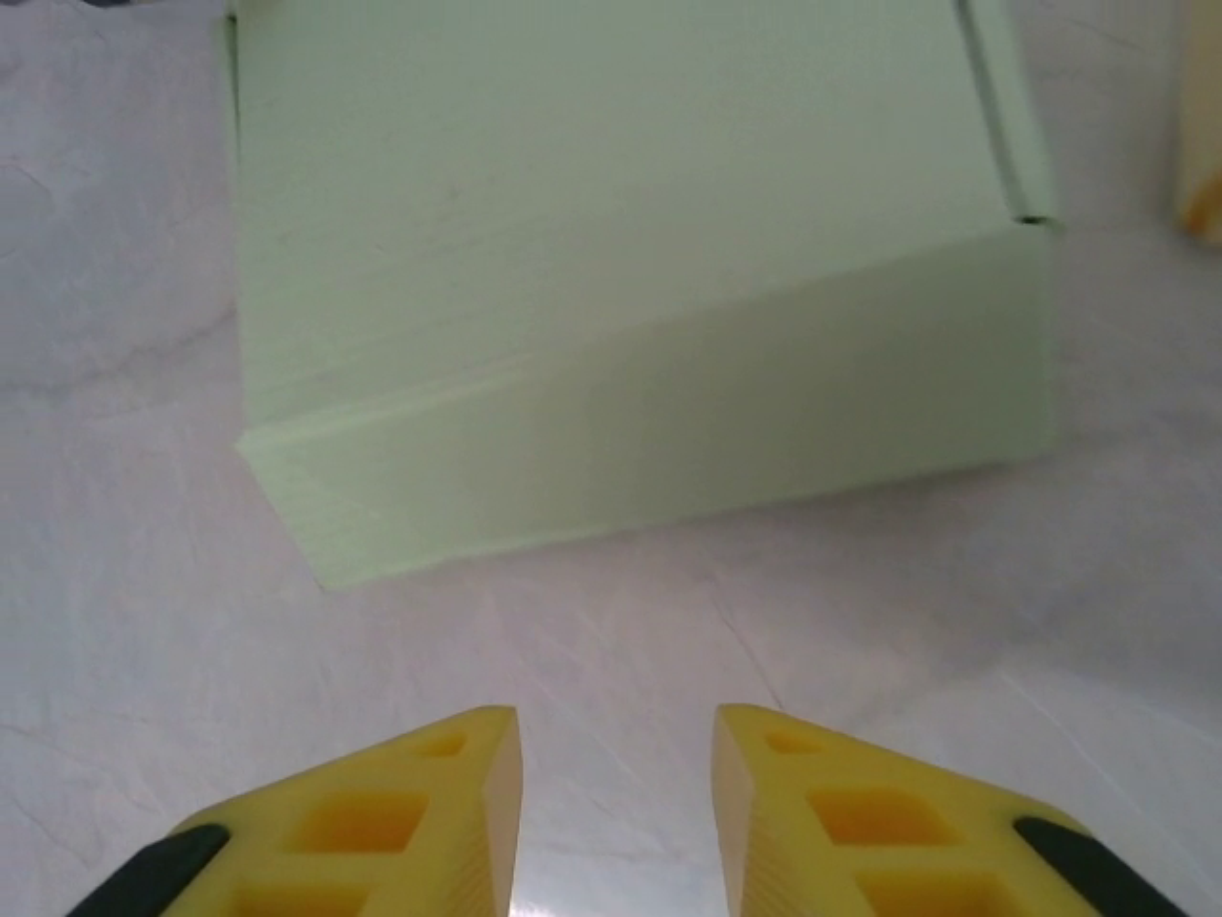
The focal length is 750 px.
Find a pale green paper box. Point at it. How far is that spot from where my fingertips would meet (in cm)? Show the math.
Where the fingertips would meet: at (614, 744), depth: about 9.3 cm
Pale green paper box: at (596, 266), depth: about 12.7 cm
Ahead = object depth - fingertip depth = 12.7 - 9.3 = 3.4 cm
Right of the fingertips: about -0.2 cm
Down from the fingertips: about -6.8 cm
Distance = sqrt(ahead^2 + right^2 + down^2) = sqrt(3.4^2 + (-0.2)^2 + (-6.8)^2) = 7.6 cm
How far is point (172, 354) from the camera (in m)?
0.22
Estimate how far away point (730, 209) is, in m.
0.12
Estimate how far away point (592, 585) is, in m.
0.17
